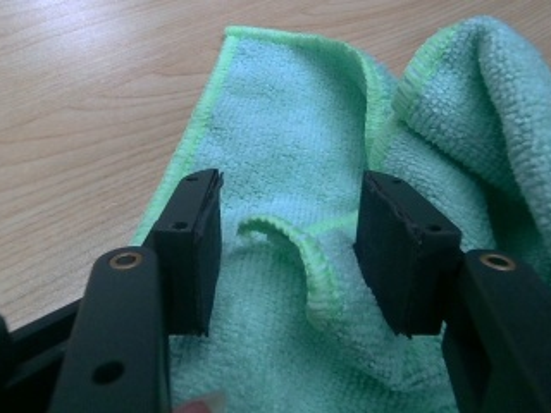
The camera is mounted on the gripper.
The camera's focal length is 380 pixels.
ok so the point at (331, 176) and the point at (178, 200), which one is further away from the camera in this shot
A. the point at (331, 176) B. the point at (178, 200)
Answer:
A
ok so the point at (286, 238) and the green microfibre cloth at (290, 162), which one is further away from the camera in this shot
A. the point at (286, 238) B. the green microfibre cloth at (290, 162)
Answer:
B
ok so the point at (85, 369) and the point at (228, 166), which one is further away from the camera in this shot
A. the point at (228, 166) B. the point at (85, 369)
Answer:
A
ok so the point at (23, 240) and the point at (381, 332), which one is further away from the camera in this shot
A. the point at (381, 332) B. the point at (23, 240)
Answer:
B
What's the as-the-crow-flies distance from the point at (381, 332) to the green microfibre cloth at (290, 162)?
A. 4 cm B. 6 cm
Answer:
B
